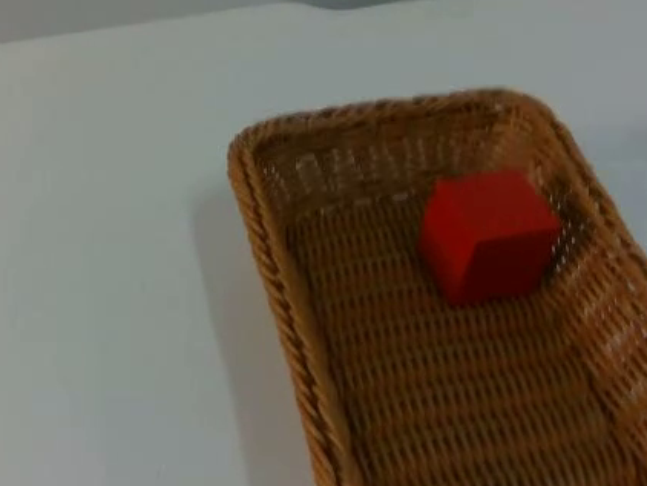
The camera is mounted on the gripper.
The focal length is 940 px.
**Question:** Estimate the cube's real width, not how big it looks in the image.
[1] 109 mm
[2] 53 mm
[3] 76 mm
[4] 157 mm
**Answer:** [3]

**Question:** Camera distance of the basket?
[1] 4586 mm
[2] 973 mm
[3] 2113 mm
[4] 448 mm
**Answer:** [4]

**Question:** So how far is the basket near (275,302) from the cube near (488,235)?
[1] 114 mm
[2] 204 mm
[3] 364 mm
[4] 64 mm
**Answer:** [1]

